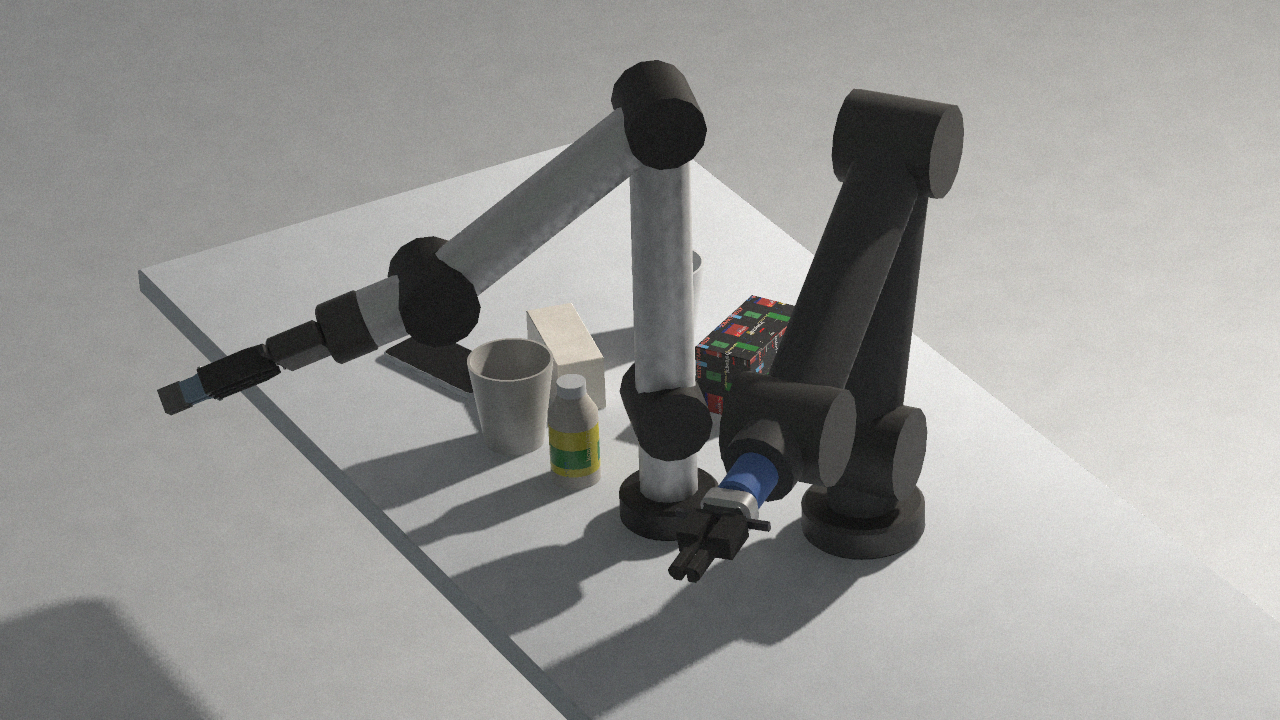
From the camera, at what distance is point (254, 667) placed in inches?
234.93

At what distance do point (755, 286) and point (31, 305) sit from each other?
1.69 meters

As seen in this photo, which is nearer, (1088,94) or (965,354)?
(965,354)

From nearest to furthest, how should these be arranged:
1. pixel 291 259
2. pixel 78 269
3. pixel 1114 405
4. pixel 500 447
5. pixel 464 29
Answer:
pixel 500 447
pixel 291 259
pixel 1114 405
pixel 78 269
pixel 464 29

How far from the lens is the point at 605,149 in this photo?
186.05 inches

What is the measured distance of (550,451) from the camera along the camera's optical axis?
16.503ft

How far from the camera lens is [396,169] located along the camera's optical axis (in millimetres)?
7074

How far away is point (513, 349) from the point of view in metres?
5.11

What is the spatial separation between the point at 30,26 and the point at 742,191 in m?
1.24

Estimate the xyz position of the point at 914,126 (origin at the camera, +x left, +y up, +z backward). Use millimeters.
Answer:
(-268, 228, -4783)

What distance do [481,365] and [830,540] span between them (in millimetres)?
449

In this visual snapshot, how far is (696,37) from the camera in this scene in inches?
291.59

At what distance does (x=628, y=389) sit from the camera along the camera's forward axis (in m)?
4.92

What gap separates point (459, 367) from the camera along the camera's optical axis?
206.34 inches

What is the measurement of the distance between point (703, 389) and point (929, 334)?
1496mm

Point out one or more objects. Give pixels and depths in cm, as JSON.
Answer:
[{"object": "box", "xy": [569, 348], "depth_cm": 516.0}, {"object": "bottle", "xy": [573, 435], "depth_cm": 500.0}]

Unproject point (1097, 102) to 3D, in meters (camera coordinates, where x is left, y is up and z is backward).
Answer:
(-0.671, 0.377, -7.174)

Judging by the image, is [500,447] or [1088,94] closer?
[500,447]
